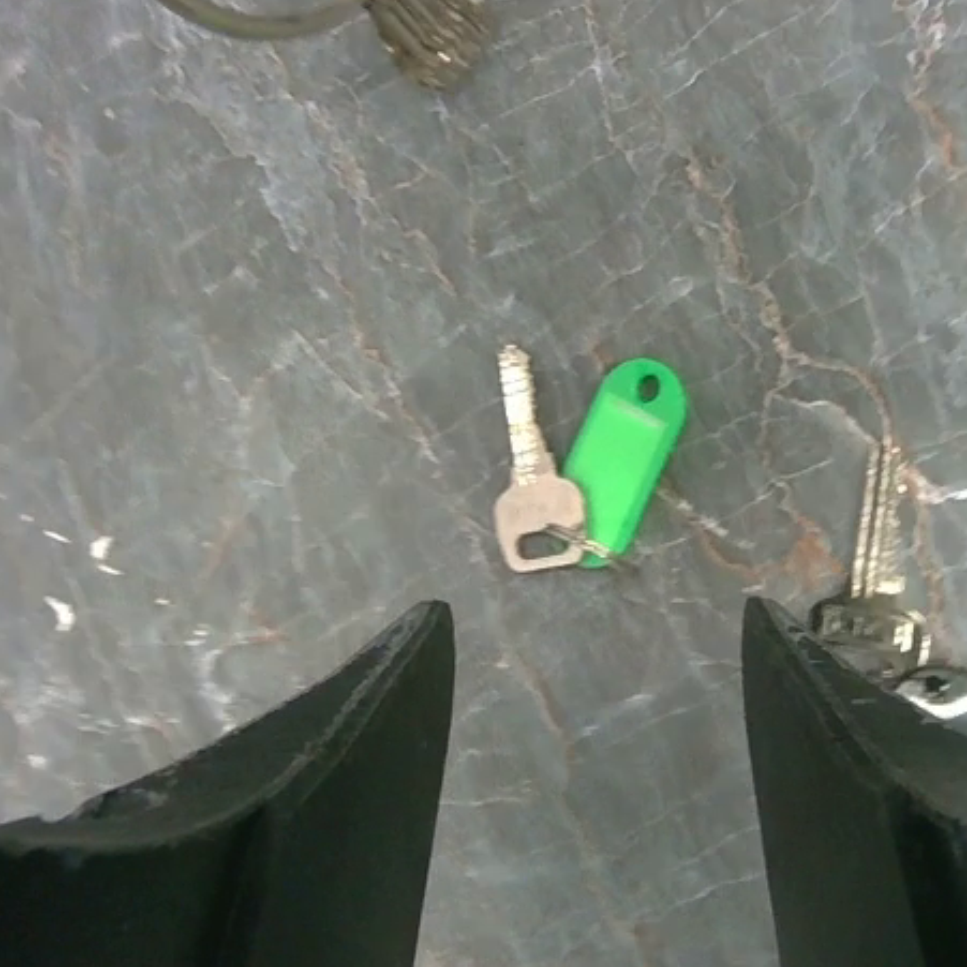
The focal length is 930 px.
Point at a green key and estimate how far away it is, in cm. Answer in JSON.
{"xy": [627, 434], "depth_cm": 20.4}
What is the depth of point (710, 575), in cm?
20.3
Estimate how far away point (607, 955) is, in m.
0.21
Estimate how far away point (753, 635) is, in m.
0.13
